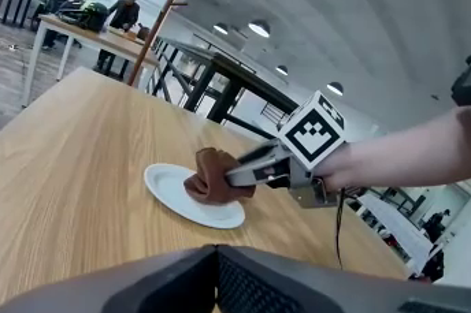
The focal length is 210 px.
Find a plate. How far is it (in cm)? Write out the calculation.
Position in the image: (184, 200)
Edges: (146, 167), (234, 228)
Span in pixels = √((234 − 146)² + (228 − 167)²) = 107 px
True span ≈ 16.6 cm
Distance = focal length × true span ÷ span in pixels = 210 × 16.6 ÷ 107 = 32.6 cm
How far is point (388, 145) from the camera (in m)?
0.231
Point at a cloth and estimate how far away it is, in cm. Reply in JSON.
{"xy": [214, 177], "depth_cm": 31.7}
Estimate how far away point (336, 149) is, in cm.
26.6
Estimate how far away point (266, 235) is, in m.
0.338
